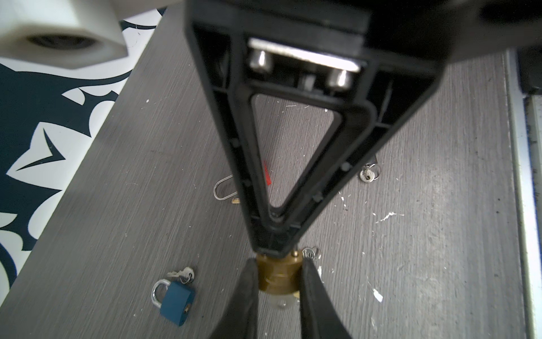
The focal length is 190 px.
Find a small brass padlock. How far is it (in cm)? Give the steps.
Location: (279, 273)
Endpoints: (279, 258), (283, 295)
Size in pixels = √((283 - 279)² + (295 - 258)²) = 37 px
Physical size ≈ 1.8 cm
Distance = focal length × physical size / size in pixels = 190 × 1.8 / 37 = 9.2 cm
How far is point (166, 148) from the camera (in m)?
0.36
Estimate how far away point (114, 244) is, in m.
0.32
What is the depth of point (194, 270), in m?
0.26
